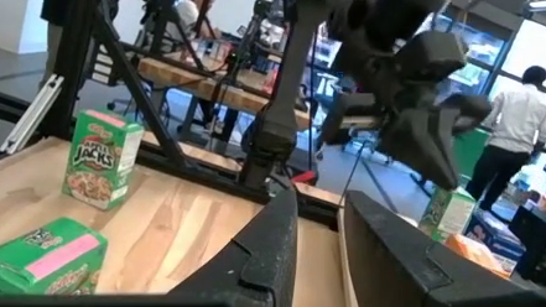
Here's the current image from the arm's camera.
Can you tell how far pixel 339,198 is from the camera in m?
0.877 meters
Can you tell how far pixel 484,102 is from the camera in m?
0.407 meters
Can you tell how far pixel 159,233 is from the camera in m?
0.554 meters
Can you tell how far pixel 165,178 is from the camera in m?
0.719 meters
